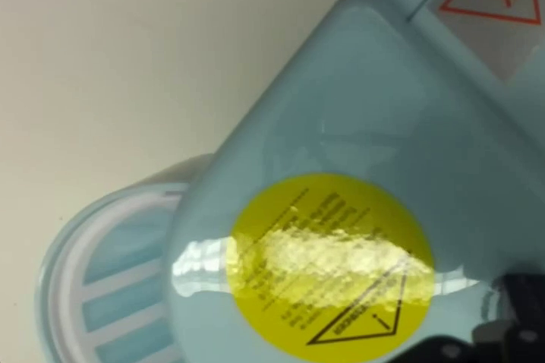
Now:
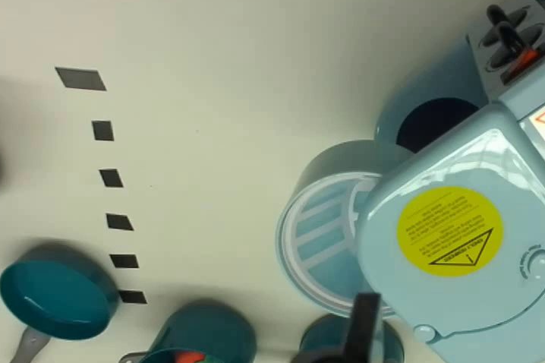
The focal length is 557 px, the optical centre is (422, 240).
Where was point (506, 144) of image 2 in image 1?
[391, 66]
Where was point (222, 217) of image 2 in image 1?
hidden
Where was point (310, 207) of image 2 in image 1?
[102, 275]
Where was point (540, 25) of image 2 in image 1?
out of view
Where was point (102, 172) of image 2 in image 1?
out of view
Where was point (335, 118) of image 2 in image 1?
hidden
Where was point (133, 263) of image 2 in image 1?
out of view
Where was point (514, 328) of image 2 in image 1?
out of view
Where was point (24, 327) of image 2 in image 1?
out of view
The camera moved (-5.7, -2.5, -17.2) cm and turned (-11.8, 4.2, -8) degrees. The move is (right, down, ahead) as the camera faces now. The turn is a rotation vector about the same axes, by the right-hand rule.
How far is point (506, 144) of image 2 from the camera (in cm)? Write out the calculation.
In image 1: (391, 66)
Lens distortion: small
Without the rotation = (391, 66) rotated by (11.8, -4.2, 8) degrees = (381, -78)
Disparity in y = -78 - 144 = -222 px
Pixels from centre = -78 - 240 = -318 px
Depth = (focal length × move down - pixels from centre × move ahead) / disparity = (557 × (-2.5) - (-318) × (-17.2)) / (-222) = (-1392.5 - 5469.6) / (-222) = -6862.1 / (-222) = 30.9 cm
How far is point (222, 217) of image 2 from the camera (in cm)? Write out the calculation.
In image 1: hidden, so can't triangulate
Estimated depth ≈ 57.5 cm
